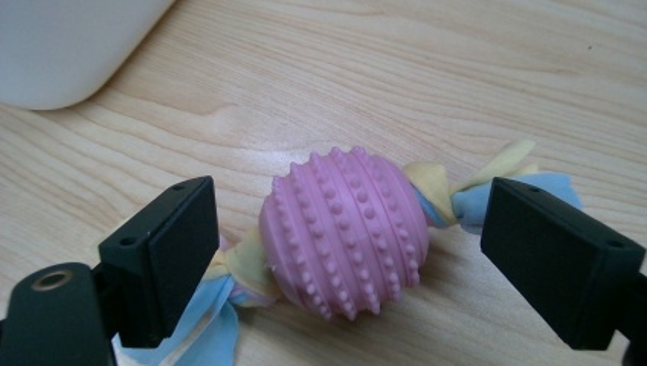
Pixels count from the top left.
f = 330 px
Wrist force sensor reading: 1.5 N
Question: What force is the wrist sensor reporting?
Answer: 1.5 N

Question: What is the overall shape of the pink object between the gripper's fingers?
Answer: It is roughly round, like a ball, with rows of small bumps.

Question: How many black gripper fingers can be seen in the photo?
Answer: Two

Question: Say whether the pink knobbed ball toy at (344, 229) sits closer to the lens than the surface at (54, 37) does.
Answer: Yes

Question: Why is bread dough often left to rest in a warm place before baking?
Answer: Warmth helps the yeast make gas, so the dough rises.

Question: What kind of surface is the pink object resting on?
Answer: It is resting on a light surface with a wood-grain pattern.

